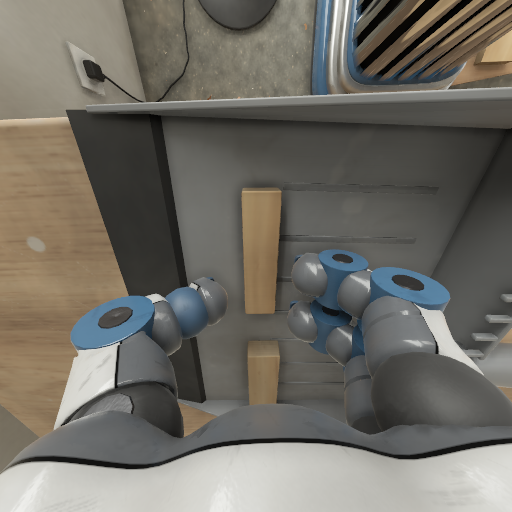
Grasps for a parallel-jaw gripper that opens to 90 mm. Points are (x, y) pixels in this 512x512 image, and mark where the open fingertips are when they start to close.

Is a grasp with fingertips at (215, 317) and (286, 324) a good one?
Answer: No

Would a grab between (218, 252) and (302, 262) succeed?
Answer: Yes

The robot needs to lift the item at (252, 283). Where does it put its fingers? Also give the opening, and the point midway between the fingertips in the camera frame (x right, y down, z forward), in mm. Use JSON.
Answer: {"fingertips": [[227, 254], [293, 254]], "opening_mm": 41, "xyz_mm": [3, -1, 120]}

